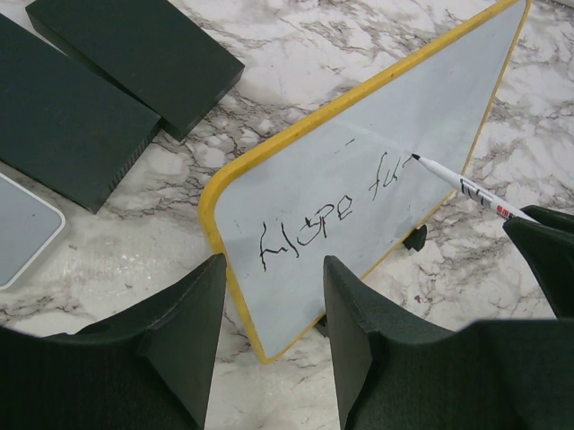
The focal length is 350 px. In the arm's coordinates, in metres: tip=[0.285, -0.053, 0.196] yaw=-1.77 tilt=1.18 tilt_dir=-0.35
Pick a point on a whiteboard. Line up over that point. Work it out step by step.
Whiteboard: at (335, 185)
Going straight down, the gripper lands at: (247, 276)
Offset right in the picture: about 0.046 m
Offset up in the picture: about 0.053 m
Picture right, in the arm's axes = (cos(yaw), sin(yaw)) = (cos(-1.77), sin(-1.77)) = (-0.198, -0.980)
Picture up, in the arm's axes = (-sin(yaw), cos(yaw)) = (0.980, -0.198)
Move = offset right * picture right + offset up * picture up = 0.046 * (-0.198, -0.980) + 0.053 * (0.980, -0.198) = (0.043, -0.056) m
Target = tip + move = (0.285, -0.053) + (0.043, -0.056) = (0.328, -0.109) m
Length of the move = sqrt(0.043^2 + (-0.056)^2) = 0.071 m
Lined up before the move (within 0.02 m)? 0.071 >= 0.02, so no
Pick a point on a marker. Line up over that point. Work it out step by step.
Marker: at (475, 192)
Going straight down, the gripper lands at: (247, 276)
Offset right in the picture: about 0.152 m
Offset up in the picture: about 0.061 m
Picture right, in the arm's axes = (cos(yaw), sin(yaw)) = (cos(-1.77), sin(-1.77)) = (-0.198, -0.980)
Picture up, in the arm's axes = (-sin(yaw), cos(yaw)) = (0.980, -0.198)
Move = offset right * picture right + offset up * picture up = 0.152 * (-0.198, -0.980) + 0.061 * (0.980, -0.198) = (0.030, -0.161) m
Target = tip + move = (0.285, -0.053) + (0.030, -0.161) = (0.315, -0.214) m
Length of the move = sqrt(0.030^2 + (-0.161)^2) = 0.164 m
Lined up before the move (within 0.02 m)? 0.164 >= 0.02, so no
